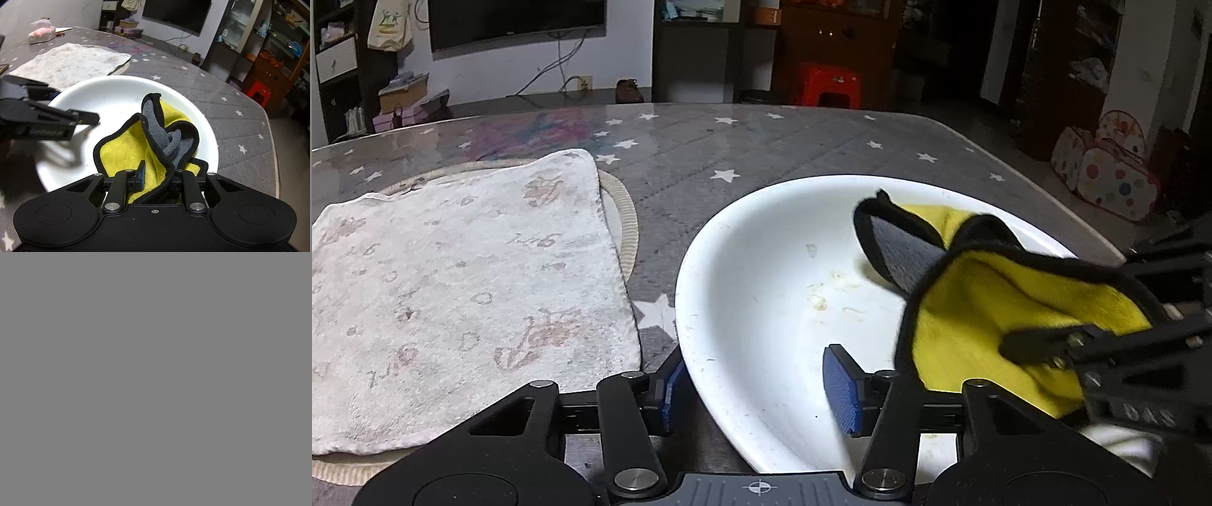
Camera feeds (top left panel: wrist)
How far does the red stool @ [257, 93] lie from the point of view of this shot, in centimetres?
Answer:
Approximately 160 centimetres.
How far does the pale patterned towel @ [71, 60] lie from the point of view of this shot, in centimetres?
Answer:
Approximately 33 centimetres.
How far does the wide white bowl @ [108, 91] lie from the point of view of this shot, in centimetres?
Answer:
Approximately 23 centimetres.
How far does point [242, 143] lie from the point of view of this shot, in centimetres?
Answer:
Approximately 26 centimetres.
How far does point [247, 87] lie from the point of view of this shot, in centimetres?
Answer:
Approximately 170 centimetres.
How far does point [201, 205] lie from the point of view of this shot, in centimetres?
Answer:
Approximately 5 centimetres.
